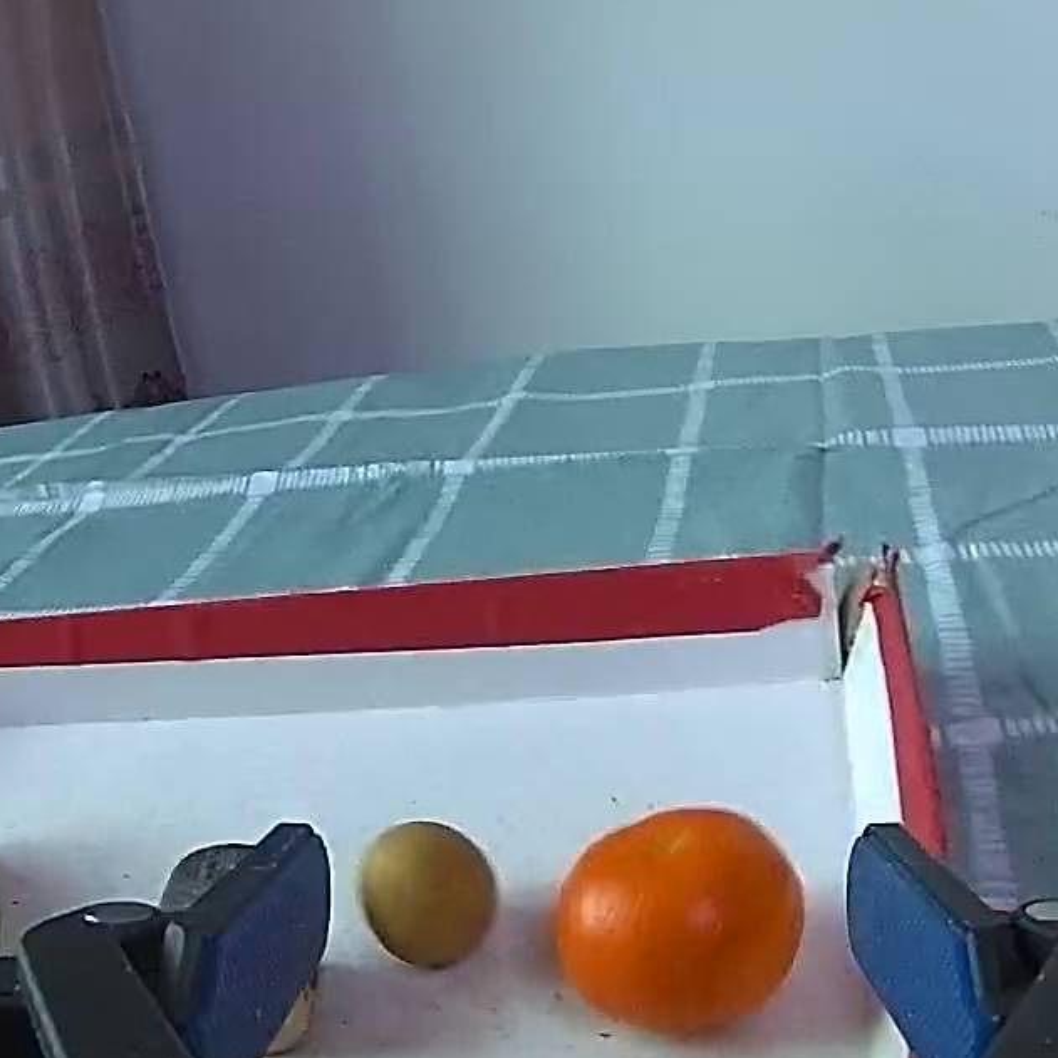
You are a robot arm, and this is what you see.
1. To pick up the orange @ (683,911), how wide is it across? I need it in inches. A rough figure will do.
The real width of the orange @ (683,911) is roughly 2 in.
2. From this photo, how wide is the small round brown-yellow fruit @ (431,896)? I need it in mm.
The true width of the small round brown-yellow fruit @ (431,896) is 27 mm.
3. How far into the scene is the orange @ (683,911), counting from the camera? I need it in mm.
The orange @ (683,911) appears at a camera distance of 209 mm.
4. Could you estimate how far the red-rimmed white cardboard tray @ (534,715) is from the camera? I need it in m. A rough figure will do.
The camera sees the red-rimmed white cardboard tray @ (534,715) at a depth of 0.33 m.
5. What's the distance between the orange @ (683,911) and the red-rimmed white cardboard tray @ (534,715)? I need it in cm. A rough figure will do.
Measured point to point, the orange @ (683,911) and the red-rimmed white cardboard tray @ (534,715) are 12 cm apart.
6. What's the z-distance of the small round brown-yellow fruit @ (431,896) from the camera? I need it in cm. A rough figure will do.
From where the picture was taken, the small round brown-yellow fruit @ (431,896) is about 24 cm away.
